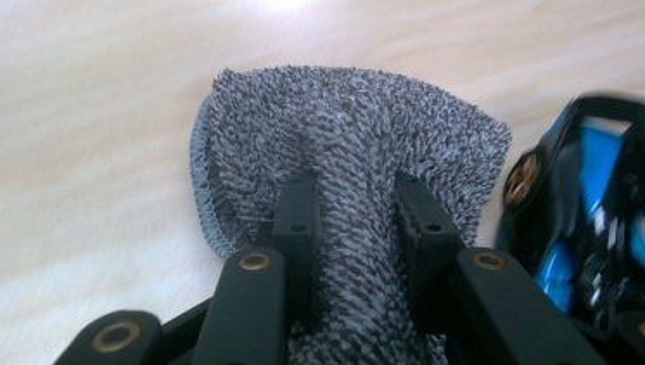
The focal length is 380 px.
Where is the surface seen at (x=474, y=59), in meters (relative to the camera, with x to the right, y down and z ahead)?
(0.064, -0.052, 0.159)

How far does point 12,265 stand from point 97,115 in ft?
0.178

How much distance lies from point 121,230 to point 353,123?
8.1 cm

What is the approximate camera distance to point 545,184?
11.3cm

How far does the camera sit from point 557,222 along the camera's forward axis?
10.6cm

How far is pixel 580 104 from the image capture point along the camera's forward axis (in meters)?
0.112

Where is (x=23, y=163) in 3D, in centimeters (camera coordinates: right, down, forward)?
(-9.8, -0.6, 12.0)

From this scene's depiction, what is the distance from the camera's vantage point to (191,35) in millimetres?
147

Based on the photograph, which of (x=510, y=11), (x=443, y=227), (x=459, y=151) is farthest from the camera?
(x=510, y=11)

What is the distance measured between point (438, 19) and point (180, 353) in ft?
0.532

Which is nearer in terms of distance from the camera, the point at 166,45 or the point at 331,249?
the point at 331,249

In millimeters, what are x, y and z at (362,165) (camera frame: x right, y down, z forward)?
(9, -4, 83)

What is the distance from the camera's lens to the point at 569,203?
107 mm

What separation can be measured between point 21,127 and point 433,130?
0.134 metres

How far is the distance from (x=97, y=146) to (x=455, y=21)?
0.153 metres

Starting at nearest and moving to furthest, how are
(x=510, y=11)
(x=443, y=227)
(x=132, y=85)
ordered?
1. (x=443, y=227)
2. (x=132, y=85)
3. (x=510, y=11)

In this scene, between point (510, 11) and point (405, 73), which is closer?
point (405, 73)

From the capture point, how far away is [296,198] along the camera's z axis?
79mm

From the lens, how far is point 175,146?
0.129 metres

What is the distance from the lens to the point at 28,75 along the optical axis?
132 mm

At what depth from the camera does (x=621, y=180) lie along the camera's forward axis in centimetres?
11.1

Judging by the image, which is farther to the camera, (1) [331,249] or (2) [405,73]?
(2) [405,73]
